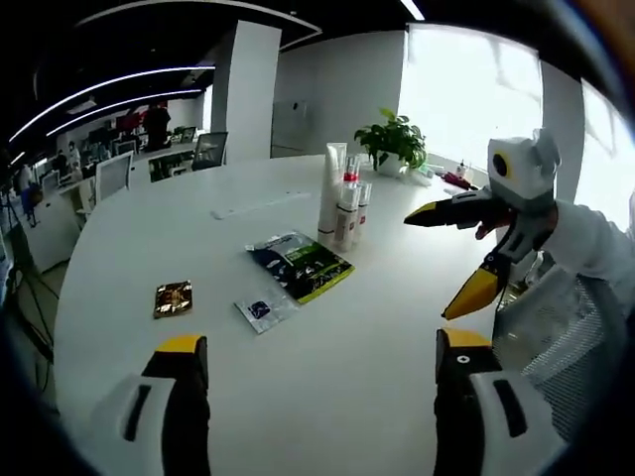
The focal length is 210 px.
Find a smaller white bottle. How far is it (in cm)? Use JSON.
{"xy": [349, 197], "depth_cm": 33.8}
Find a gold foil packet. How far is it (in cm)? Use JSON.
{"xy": [173, 299], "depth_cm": 23.4}
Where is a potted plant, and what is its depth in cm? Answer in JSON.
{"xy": [395, 144], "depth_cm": 91.8}
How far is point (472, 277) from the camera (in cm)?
12.7
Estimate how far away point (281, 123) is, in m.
3.314
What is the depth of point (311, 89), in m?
2.731
